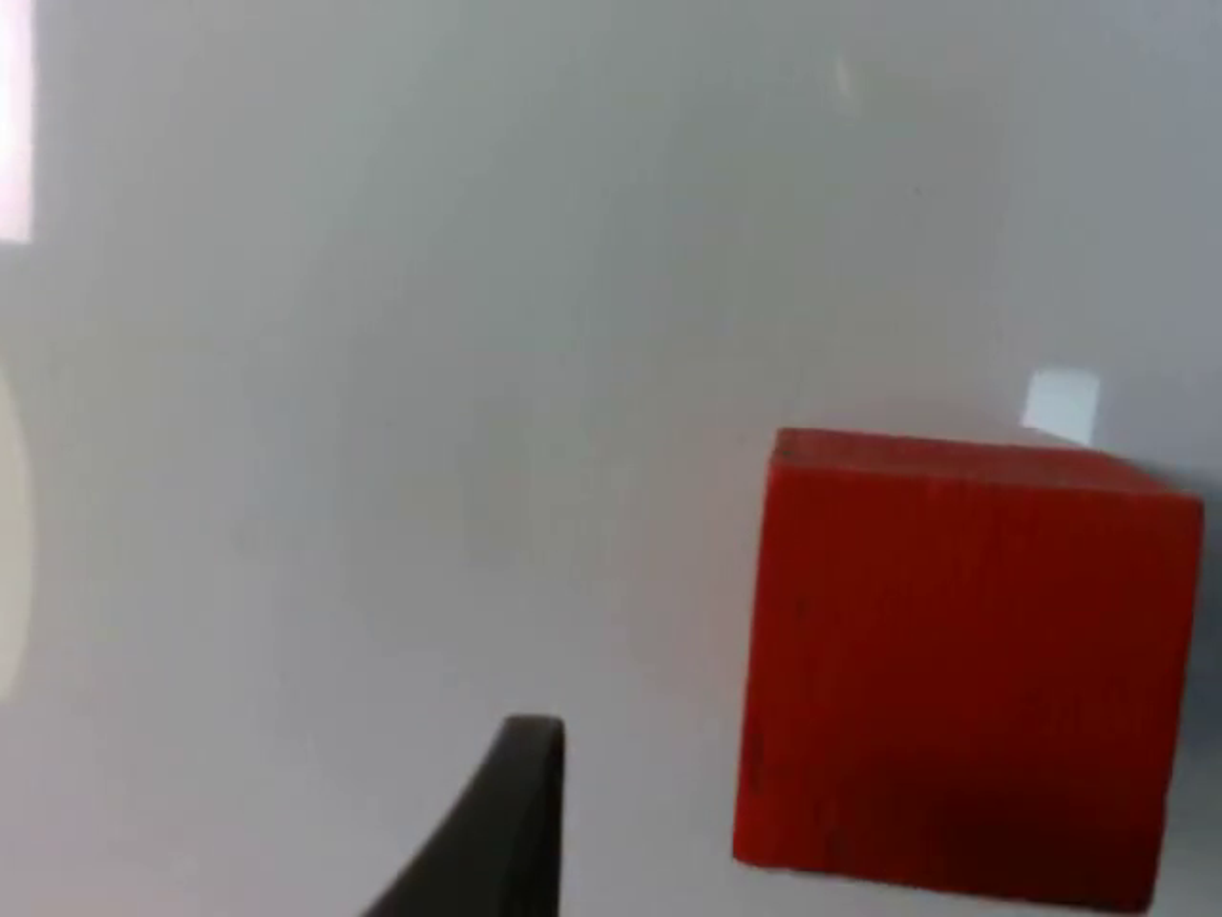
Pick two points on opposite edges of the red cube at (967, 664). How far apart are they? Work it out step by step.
Actual size ≈ 4.6 cm
Edge pixels: (754, 641), (1181, 688)
Apparent size = √((1181 − 754)² + (688 − 641)²) = 430 px
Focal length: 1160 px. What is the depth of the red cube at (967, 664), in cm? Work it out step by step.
Depth = focal length × actual size ÷ apparent size = 1160 × 4.6 ÷ 430 = 12.4 cm
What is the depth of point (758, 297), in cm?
18.5
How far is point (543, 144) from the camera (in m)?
0.189
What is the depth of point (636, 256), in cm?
18.8
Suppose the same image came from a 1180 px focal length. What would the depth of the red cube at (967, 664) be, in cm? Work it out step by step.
Depth = focal length × actual size ÷ apparent size = 1180 × 4.6 ÷ 430 = 12.6 cm
